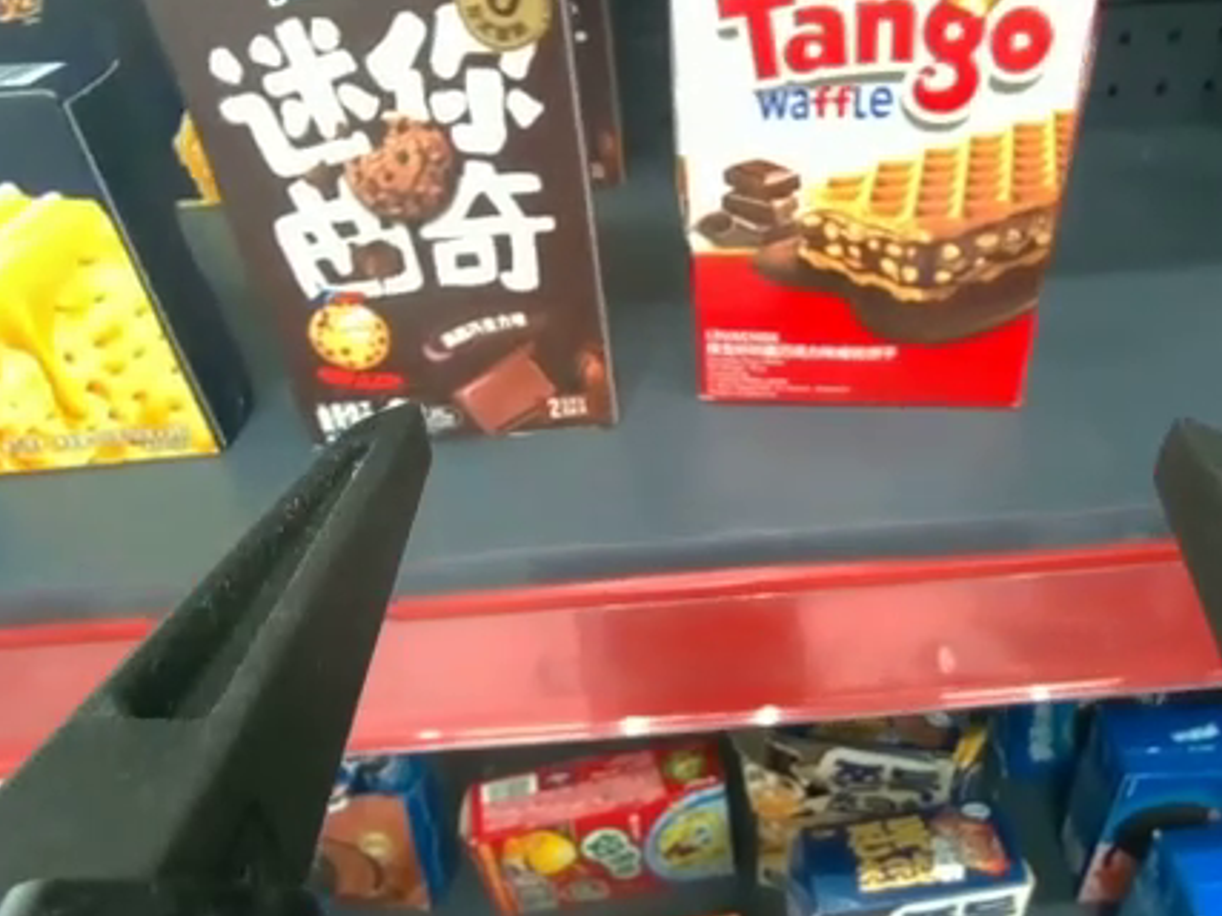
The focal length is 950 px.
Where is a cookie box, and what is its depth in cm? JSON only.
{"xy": [390, 204], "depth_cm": 22.9}
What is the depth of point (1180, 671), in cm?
24.5
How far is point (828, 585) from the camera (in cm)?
23.5
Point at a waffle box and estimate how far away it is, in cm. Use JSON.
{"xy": [877, 170], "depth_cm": 24.0}
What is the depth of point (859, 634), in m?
0.238
